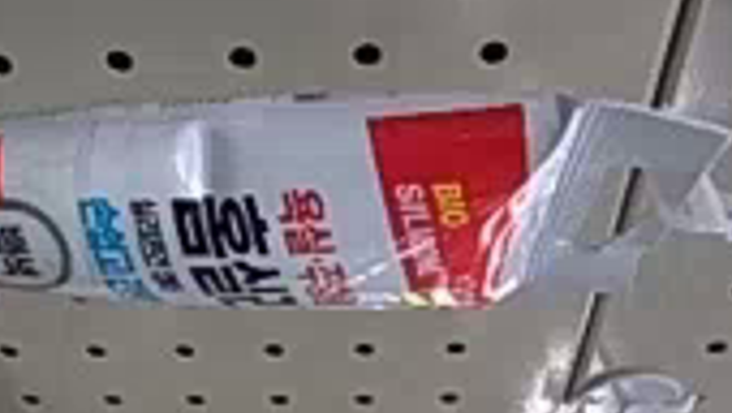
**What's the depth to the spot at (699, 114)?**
Approximately 23.0 cm

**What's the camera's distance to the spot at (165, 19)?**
Approximately 20.6 cm

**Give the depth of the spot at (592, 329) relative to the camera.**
Approximately 29.2 cm

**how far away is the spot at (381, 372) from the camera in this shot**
Approximately 30.6 cm

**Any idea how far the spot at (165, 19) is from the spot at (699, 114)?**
Approximately 12.8 cm

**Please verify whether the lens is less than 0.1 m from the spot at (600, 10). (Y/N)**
N

